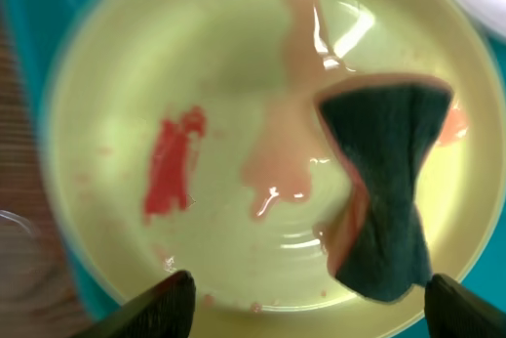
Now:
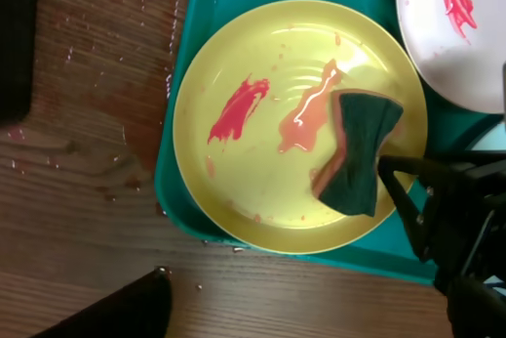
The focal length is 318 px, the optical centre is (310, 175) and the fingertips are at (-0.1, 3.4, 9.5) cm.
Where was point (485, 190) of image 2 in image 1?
out of view
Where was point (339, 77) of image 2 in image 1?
[321, 63]
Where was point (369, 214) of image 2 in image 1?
[422, 284]
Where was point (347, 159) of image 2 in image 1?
[370, 205]
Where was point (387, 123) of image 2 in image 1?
[425, 127]
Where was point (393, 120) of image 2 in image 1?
[436, 118]
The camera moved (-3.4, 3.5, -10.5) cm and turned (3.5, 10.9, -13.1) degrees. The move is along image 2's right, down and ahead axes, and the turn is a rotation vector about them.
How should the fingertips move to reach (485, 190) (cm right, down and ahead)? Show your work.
In image 1: out of view, so can't triangulate
Depth by eye ≈ 17.4 cm
Right of the camera = (x − centre x) × depth / focal length = (485 − 310) × 17.4 / 318 = 9.6 cm
Down from the camera = (y − centre y) × depth / focal length = (190 − 175) × 17.4 / 318 = 0.8 cm
From the fingertips = (right, down, depth) − fingertips = (9.6, 0.8, 17.4) − (-0.1, 3.4, 9.5) = (9.7, -2.6, 7.9) cm
Between the fingers? no
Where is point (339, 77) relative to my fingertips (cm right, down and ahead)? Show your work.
In image 1: (321, 63)
Lens distortion: small
With the camera's turn undone = (321, 63) rotated by (-3.5, -10.9, 13.1) degrees = (284, 82)
Shift in x = 284 − 339 = -55 px
Pixels from centre = 284 − 310 = -26 px
Depth = (focal length × move right − pixels from centre × move ahead) / shift = (318 × (-3.4) − (-26) × (-10.5)) / (-55) = (-1081.2 − 273) / (-55) = -1354.2 / (-55) = 24.6 cm
Right of the camera = (x − centre x) × depth / focal length = (339 − 310) × 24.6 / 318 = 2.2 cm
Down from the camera = (y − centre y) × depth / focal length = (77 − 175) × 24.6 / 318 = -7.6 cm
From the fingertips = (right, down, depth) − fingertips = (2.2, -7.6, 24.6) − (-0.1, 3.4, 9.5) = (2.3, -11.0, 15.1) cm
Between the fingers? no
